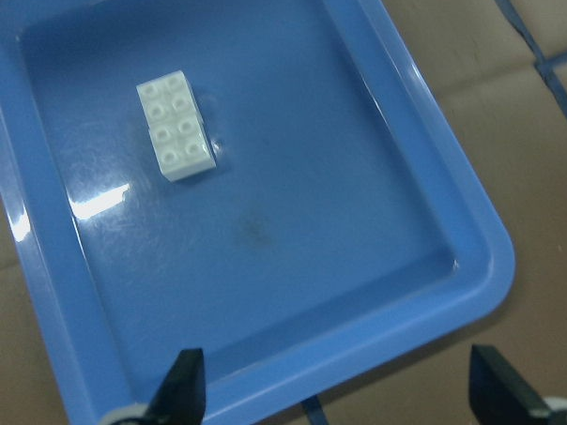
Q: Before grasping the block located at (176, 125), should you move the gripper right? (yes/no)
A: No.
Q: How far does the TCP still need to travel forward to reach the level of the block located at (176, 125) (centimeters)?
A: 13.0 centimeters.
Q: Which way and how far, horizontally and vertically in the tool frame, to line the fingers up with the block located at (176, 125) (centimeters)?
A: Left 9.3 centimeters, up 9.2 centimeters.
